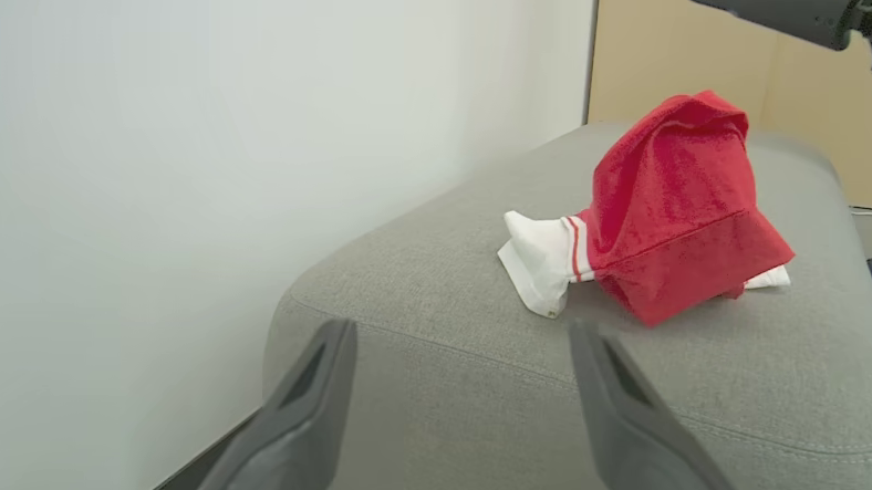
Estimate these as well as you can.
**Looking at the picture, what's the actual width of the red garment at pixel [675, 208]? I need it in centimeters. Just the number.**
11.2

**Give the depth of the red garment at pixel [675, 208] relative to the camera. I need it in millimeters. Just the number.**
362

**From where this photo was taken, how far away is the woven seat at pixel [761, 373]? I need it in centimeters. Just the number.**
36.4

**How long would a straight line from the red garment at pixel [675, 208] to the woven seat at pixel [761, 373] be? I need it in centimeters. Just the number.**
12.5

